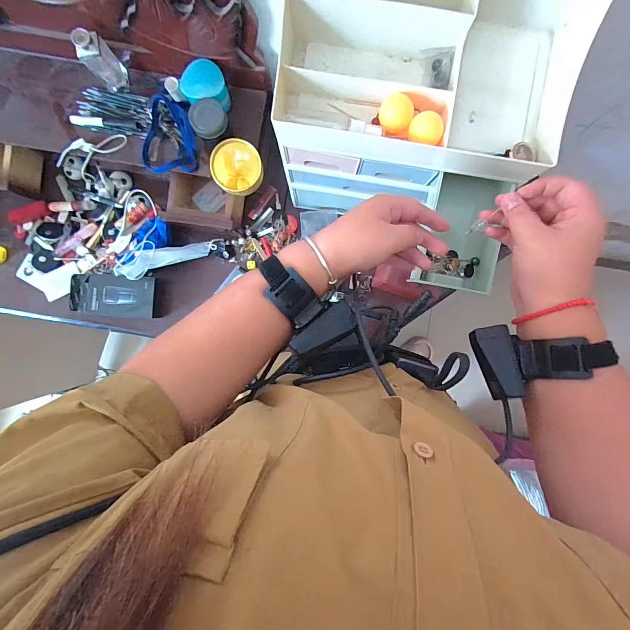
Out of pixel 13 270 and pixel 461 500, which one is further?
pixel 13 270

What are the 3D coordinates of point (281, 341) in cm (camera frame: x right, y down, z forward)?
(-3.2, 2.6, 31.6)

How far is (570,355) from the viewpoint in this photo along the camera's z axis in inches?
11.00

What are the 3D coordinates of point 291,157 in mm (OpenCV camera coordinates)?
(-33, -217, 455)

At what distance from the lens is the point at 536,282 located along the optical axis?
30.7 cm

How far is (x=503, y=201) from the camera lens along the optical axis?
342 mm

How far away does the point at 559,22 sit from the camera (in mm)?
383

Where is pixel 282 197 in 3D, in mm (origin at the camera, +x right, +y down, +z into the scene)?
(-66, -237, 666)

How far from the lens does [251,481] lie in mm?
153

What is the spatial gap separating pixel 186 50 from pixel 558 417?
681mm

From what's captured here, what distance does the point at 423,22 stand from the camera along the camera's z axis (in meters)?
0.368

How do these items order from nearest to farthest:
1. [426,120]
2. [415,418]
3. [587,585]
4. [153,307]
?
[587,585] → [415,418] → [426,120] → [153,307]

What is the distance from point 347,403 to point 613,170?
92.4 cm

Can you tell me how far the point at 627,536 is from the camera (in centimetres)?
24.4

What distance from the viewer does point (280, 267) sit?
0.301 meters

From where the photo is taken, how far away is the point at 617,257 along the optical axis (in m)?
1.159

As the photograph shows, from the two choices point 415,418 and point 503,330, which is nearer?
point 415,418

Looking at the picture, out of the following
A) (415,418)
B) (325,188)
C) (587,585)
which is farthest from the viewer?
(325,188)

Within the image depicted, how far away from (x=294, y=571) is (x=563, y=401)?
0.279 meters

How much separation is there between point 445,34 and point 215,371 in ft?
1.450

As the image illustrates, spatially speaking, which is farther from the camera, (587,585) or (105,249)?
(105,249)

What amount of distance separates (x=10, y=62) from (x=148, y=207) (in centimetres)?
30.2

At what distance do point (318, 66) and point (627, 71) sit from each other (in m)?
0.421
